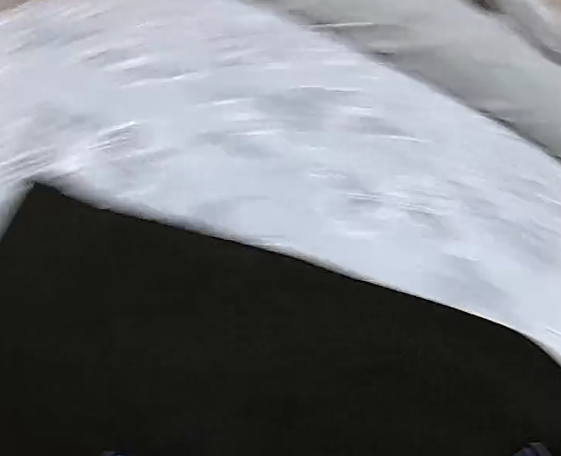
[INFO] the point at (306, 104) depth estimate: 0.529 meters
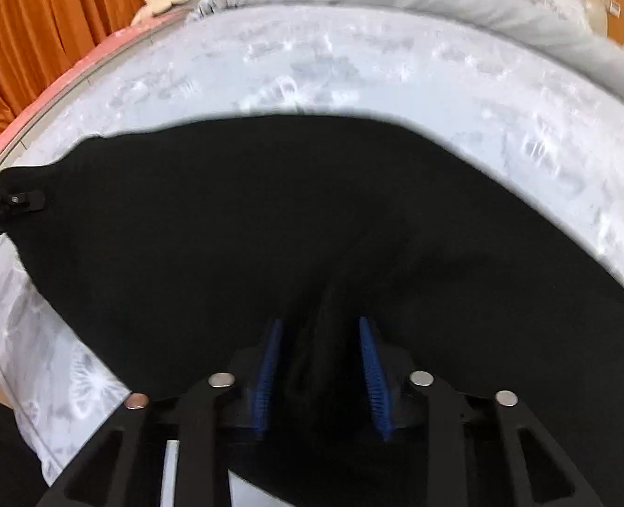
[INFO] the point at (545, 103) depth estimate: 0.268 meters
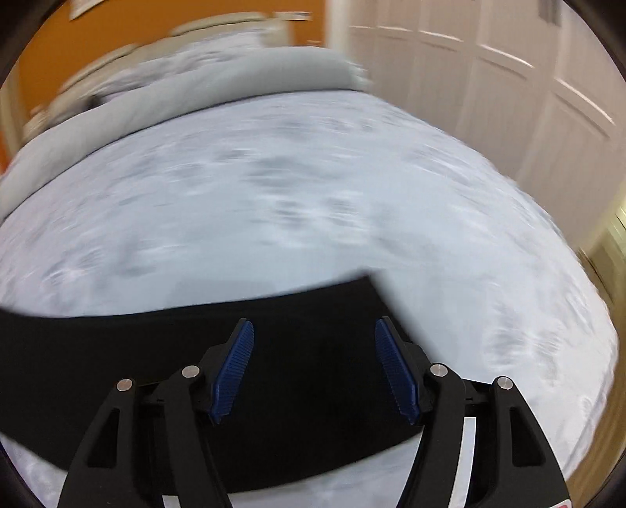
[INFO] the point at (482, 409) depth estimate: 0.059 meters
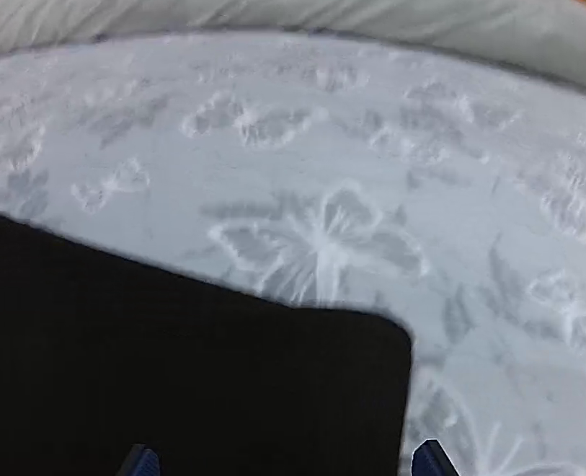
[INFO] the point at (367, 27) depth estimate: 0.705 meters
